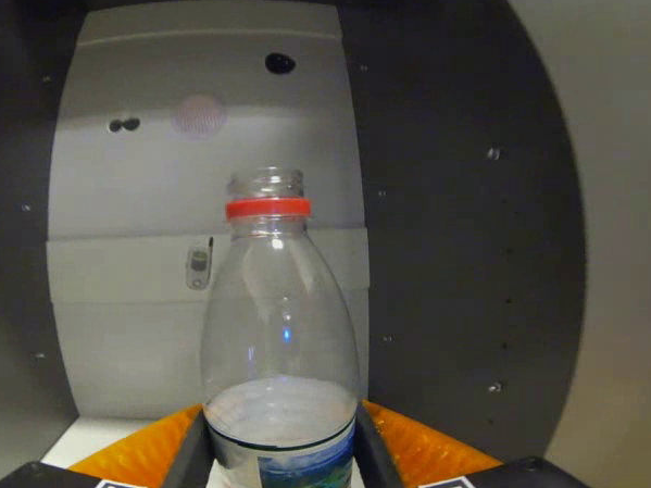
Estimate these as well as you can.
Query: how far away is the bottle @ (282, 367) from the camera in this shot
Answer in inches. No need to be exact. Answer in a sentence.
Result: The bottle @ (282, 367) sits 4 inches from the camera.
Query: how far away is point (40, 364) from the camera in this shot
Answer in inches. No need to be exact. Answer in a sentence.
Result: Point (40, 364) sits 9 inches from the camera.
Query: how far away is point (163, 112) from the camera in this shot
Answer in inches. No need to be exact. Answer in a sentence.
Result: Point (163, 112) sits 12 inches from the camera.
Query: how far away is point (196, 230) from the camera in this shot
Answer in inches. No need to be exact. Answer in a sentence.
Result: Point (196, 230) sits 12 inches from the camera.
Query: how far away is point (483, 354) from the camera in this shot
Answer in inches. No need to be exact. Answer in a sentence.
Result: Point (483, 354) sits 7 inches from the camera.
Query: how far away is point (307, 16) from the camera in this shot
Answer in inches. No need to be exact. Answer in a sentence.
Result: Point (307, 16) sits 15 inches from the camera.
